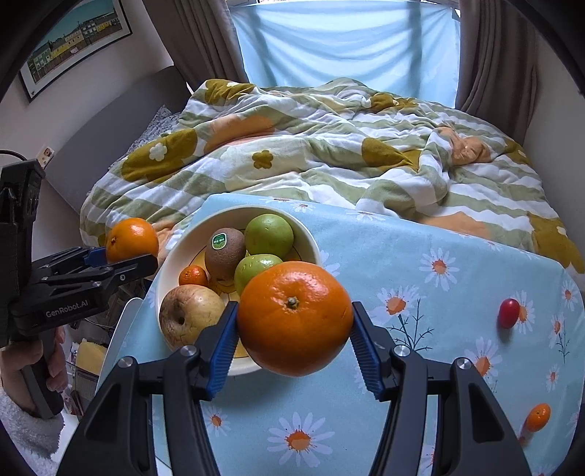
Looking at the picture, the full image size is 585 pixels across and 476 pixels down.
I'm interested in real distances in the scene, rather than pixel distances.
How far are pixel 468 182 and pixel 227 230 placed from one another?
702 millimetres

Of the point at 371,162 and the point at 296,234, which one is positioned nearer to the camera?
the point at 296,234

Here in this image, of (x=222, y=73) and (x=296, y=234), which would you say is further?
(x=222, y=73)

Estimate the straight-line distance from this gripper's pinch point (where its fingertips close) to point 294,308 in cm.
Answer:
3.9

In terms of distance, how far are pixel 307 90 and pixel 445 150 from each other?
755 millimetres

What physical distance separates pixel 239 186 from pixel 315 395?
0.597m

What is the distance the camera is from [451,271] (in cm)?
21.8

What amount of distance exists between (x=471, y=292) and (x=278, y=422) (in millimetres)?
254

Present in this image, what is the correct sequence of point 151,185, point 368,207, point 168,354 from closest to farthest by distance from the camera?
point 168,354, point 368,207, point 151,185

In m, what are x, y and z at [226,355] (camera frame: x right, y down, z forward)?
(-0.028, 0.045, 0.086)

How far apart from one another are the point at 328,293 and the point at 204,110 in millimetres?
1047

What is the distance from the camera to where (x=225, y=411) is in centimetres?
18.4

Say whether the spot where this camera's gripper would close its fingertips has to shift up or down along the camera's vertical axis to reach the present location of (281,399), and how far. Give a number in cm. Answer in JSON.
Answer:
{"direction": "down", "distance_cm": 11.0}

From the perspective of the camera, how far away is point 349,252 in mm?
258

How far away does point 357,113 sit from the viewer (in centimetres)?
79.6

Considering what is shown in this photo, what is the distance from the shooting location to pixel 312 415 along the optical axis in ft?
0.565

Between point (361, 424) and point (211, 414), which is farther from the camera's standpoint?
point (211, 414)

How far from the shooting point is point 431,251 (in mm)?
236

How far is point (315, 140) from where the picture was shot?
2.060 ft

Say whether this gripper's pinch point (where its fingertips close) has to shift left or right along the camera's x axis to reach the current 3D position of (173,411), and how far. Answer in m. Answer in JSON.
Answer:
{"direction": "left", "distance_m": 0.035}

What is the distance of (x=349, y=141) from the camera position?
1.935 feet

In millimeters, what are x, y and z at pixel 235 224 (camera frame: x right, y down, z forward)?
(-75, -34, 286)

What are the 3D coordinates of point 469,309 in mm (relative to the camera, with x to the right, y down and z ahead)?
(199, 67, 189)

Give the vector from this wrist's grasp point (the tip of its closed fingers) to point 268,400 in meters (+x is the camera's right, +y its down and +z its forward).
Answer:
(-0.025, 0.112, 0.057)

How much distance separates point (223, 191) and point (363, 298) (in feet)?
1.834

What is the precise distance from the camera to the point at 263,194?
0.574 meters

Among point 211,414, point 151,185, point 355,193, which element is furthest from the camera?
point 151,185
